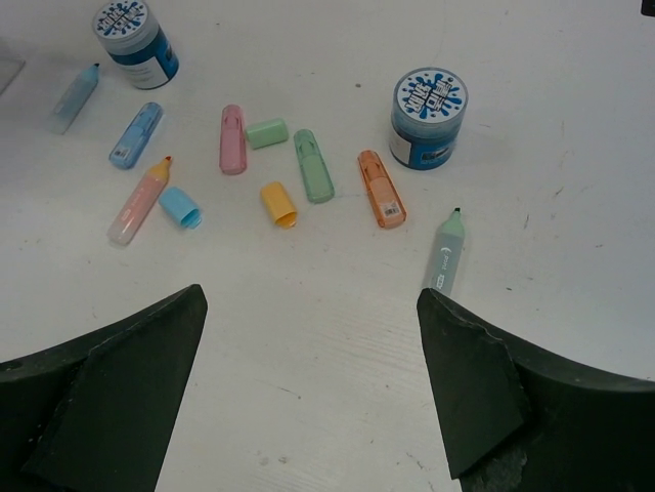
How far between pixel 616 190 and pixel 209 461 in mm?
433

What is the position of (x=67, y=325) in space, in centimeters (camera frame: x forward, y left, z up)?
(37.3, 24.5, -6.9)

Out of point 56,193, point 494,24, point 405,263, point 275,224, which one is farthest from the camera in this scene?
point 494,24

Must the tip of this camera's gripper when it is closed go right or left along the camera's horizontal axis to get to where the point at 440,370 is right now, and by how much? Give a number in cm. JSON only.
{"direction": "right", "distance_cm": 4.1}

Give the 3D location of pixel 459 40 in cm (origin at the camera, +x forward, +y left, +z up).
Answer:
(45.4, -15.0, 24.2)

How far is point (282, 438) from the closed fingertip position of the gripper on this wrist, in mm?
219

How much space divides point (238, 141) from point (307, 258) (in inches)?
5.78

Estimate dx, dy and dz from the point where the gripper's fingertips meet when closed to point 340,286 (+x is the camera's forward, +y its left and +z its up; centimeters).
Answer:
(21.3, -1.8, -1.4)

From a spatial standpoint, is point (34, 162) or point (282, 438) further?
point (34, 162)

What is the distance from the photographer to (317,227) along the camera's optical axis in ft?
1.265

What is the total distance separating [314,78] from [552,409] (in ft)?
1.480

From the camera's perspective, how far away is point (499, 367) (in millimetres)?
82

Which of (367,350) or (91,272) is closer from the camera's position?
(367,350)

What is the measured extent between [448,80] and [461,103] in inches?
1.05

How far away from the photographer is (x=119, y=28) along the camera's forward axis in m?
0.413

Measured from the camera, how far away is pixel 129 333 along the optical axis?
0.096m

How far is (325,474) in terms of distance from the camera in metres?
0.309

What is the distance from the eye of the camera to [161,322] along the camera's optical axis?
0.111 m

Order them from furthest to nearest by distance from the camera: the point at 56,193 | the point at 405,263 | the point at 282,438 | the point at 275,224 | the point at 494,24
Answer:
the point at 494,24 > the point at 56,193 > the point at 275,224 > the point at 405,263 > the point at 282,438

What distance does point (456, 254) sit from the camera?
1.153ft

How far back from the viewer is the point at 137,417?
9.8 cm

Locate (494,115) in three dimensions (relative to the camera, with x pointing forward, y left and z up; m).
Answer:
(0.413, -0.173, 0.142)

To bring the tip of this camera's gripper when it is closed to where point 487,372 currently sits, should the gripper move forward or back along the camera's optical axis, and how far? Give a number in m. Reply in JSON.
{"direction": "back", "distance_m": 0.061}

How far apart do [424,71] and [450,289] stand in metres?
0.194

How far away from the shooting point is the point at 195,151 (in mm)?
431

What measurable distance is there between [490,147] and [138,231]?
364 mm
